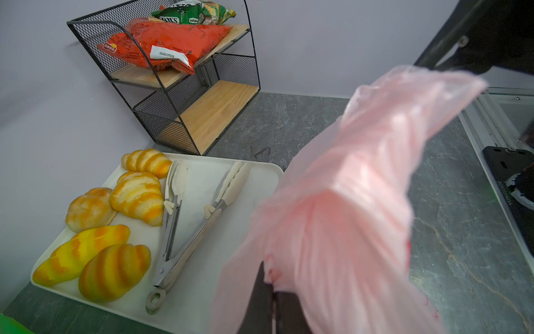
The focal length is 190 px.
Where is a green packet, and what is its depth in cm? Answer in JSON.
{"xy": [188, 12], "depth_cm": 39.0}
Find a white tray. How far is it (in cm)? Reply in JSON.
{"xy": [184, 313], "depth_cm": 25.0}
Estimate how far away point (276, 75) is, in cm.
56.9
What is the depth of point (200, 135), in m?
0.464
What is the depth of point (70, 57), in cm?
34.8
